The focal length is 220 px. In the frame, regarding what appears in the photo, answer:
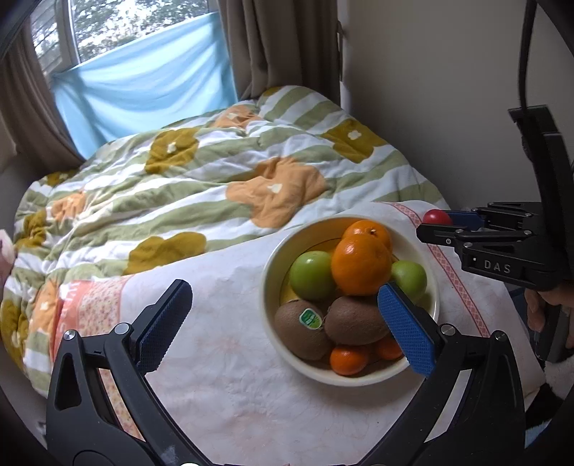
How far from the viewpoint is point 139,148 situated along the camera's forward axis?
777 mm

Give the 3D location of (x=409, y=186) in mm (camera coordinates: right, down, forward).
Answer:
(337, -87, 530)

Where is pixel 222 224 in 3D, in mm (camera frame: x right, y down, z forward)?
(-161, 14, 542)

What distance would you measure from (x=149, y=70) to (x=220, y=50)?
42.6cm

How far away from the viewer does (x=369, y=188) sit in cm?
56.6

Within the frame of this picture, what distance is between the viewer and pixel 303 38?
33.92 inches

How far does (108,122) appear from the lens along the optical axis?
93.1 centimetres

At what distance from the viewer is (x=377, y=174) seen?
59.0cm

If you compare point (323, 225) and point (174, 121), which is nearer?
point (323, 225)

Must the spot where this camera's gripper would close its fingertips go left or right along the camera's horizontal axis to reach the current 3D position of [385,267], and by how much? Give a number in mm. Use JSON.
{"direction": "right", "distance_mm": 86}

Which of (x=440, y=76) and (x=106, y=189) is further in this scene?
(x=106, y=189)

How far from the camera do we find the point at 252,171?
0.664 m

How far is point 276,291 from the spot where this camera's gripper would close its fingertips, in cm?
11.0

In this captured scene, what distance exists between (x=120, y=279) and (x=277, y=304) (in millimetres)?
269

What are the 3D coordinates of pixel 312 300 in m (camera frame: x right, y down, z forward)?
(0.026, 0.081, 0.208)

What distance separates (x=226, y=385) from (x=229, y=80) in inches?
53.20

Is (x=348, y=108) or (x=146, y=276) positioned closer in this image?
(x=146, y=276)

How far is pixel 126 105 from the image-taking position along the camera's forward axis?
92.9cm

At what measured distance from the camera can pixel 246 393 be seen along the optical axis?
0.558ft

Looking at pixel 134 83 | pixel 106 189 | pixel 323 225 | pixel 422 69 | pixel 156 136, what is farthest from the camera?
pixel 134 83

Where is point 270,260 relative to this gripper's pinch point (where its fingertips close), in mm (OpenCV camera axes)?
(-16, 10, 103)

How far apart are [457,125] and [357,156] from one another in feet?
1.318

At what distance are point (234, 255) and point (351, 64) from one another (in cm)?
116.5

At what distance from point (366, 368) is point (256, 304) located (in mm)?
139

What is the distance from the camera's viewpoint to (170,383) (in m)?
0.171

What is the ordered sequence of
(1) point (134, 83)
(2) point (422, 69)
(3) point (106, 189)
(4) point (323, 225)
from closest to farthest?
(4) point (323, 225) < (2) point (422, 69) < (3) point (106, 189) < (1) point (134, 83)

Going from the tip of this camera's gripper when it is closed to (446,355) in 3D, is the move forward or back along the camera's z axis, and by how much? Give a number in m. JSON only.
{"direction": "back", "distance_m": 0.081}
